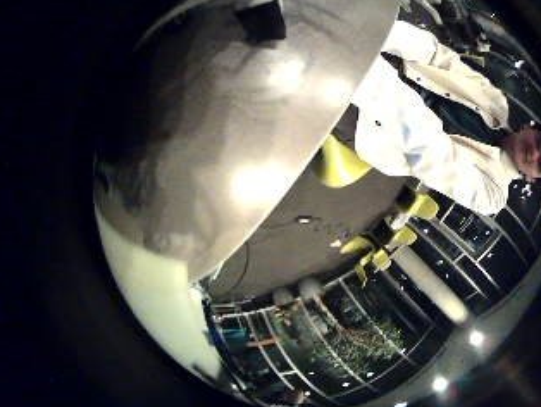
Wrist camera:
**Could you estimate how far the surface at column 302, row 252 is from the camera?**
1.80 meters, roughly.

**the surface at column 281, row 237 further than 2 meters from cam
Reply YES or NO.**
NO

**Which object lies further away from the lens, the surface at column 429, row 256 or the surface at column 435, row 119?**
The surface at column 429, row 256.

**What distance is there between the surface at column 221, row 221 and the surface at column 441, row 212?**
roughly 4.81 meters

**From this vantage point, how far off is the surface at column 221, row 221?**
Somewhere near 0.11 meters.

